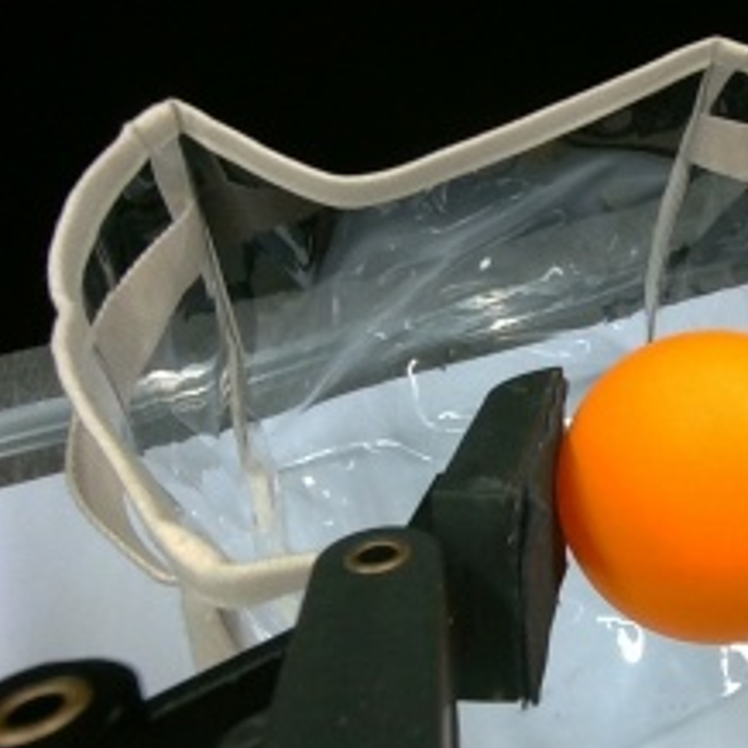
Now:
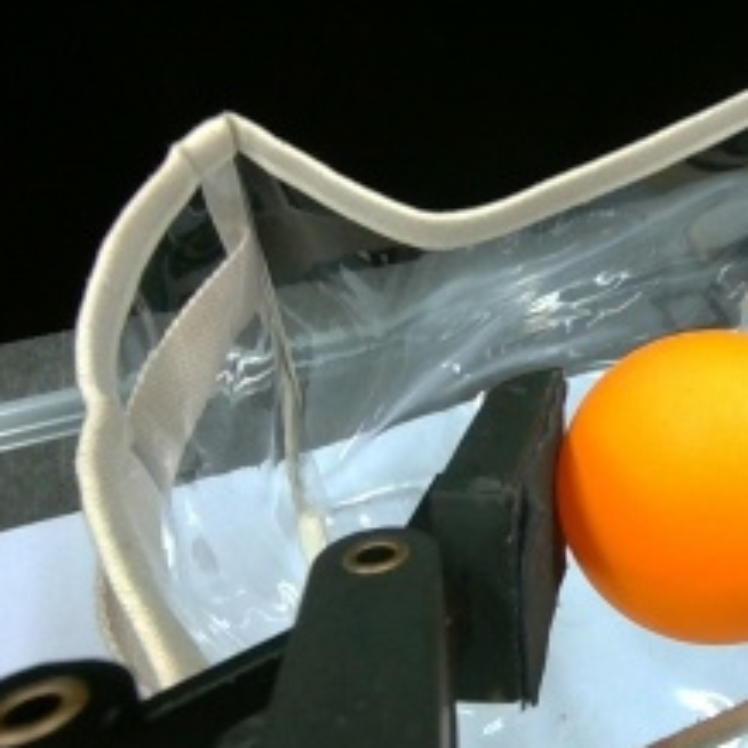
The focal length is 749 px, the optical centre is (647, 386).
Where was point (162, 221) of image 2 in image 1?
[116, 186]
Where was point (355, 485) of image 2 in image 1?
[299, 448]
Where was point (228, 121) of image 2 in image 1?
[172, 106]
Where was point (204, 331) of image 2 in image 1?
[154, 284]
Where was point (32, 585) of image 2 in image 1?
out of view
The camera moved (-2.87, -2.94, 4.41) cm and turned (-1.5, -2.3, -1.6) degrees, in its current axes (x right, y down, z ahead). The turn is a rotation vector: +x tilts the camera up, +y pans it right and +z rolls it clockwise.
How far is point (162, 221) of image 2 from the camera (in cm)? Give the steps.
Same point in image 1: (116, 186)
Lens distortion: small
Without the rotation = (116, 186) rotated by (1.5, 2.3, 1.6) degrees = (162, 156)
Shift in y = 156 - 221 = -65 px
Pixels from centre = 156 - 386 = -230 px
Depth = (focal length * move down - pixels from centre * move ahead) / shift = (749 * (-2.94) - (-230) * 4.41) / (-65) = (-2202.06 - (-1014.3)) / (-65) = -1187.76 / (-65) = 18.3 cm
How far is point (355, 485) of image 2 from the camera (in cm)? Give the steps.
Same point in image 1: (299, 448)
Lens distortion: small
Without the rotation = (299, 448) rotated by (1.5, 2.3, 1.6) degrees = (334, 418)
Shift in y = 418 - 485 = -67 px
Pixels from centre = 418 - 386 = 32 px
Depth = (focal length * move down - pixels from centre * move ahead) / shift = (749 * (-2.94) - 32 * 4.41) / (-67) = (-2202.06 - 141.12) / (-67) = -2343.18 / (-67) = 35.0 cm
